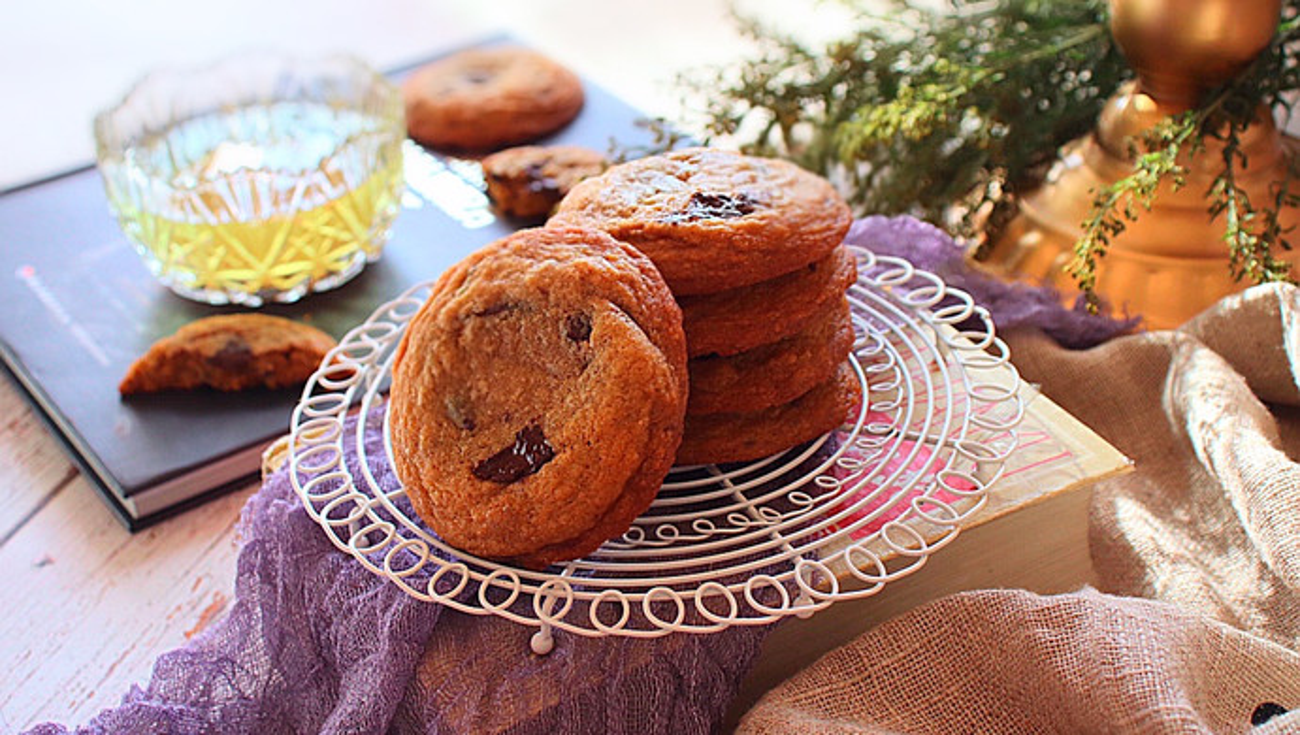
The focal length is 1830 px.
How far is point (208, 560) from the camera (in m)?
0.56
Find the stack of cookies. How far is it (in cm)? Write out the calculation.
Pixel: (741, 289)
Edges: (673, 153), (812, 436)
Span in pixels = sqrt((812 - 673)^2 + (436 - 153)^2) = 315 px
True span: about 8.6 cm
Distance = focal length * true span / span in pixels = 1830 * 8.6 / 315 = 50.0 cm
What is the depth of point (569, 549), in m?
0.46
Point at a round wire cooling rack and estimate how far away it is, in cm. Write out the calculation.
Pixel: (707, 509)
Edges: (323, 526), (1012, 447)
Span in pixels = sqrt((1012 - 323)^2 + (526 - 447)^2) = 694 px
True span: about 18.8 cm
Distance = focal length * true span / span in pixels = 1830 * 18.8 / 694 = 49.6 cm
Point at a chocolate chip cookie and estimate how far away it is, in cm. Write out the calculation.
Pixel: (539, 394)
Edges: (479, 553), (600, 232)
Span in pixels = sqrt((600 - 479)^2 + (553 - 232)^2) = 343 px
True span: about 8.7 cm
Distance = focal length * true span / span in pixels = 1830 * 8.7 / 343 = 46.4 cm
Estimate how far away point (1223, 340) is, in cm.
57.5
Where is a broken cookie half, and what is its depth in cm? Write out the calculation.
Pixel: (230, 355)
Edges: (127, 370), (334, 342)
Span in pixels = sqrt((334 - 127)^2 + (370 - 342)^2) = 209 px
True span: about 6.9 cm
Distance = focal length * true span / span in pixels = 1830 * 6.9 / 209 = 60.4 cm
